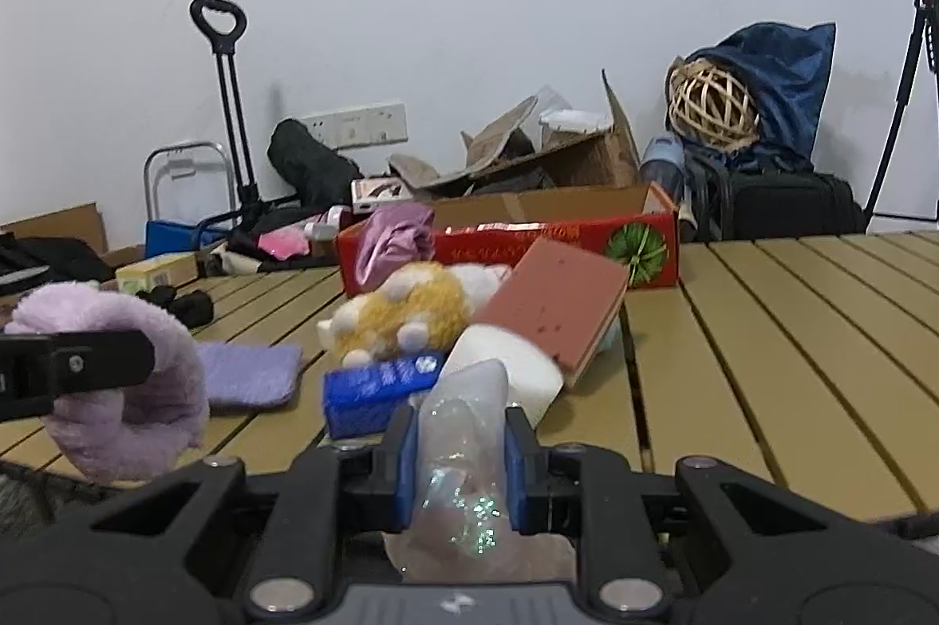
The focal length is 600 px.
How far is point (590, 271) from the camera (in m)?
0.393
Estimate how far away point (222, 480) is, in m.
0.080
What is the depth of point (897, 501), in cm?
18.8
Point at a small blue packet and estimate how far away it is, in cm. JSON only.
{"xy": [362, 398], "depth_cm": 32.0}
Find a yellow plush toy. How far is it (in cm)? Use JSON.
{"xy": [424, 304], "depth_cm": 36.7}
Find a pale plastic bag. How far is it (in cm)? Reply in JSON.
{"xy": [459, 538], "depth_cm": 11.2}
